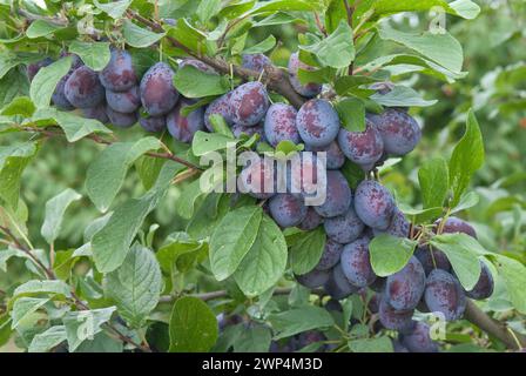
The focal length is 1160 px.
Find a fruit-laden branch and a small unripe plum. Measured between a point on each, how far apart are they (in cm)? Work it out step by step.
Fruit-laden branch: at (240, 72), depth ≈ 93.1 cm
Small unripe plum: at (159, 89), depth ≈ 91.9 cm
Gap in the image plane ≈ 6.5 cm
Depth gap = 93.1 − 91.9 = 1.2 cm
Total distance = √(gap in the image plane² + depth gap²) = √(6.5² + 1.2²) = 6.6 cm
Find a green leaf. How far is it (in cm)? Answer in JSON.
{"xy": [466, 159], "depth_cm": 93.7}
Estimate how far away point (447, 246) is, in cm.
91.4
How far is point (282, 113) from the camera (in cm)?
89.7
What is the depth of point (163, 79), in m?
0.918
